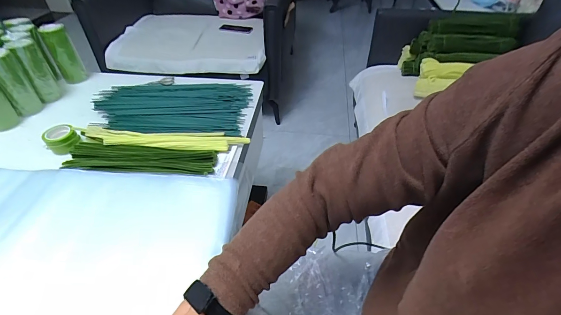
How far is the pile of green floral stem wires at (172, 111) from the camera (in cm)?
78.8
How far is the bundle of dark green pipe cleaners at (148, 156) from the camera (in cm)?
62.3
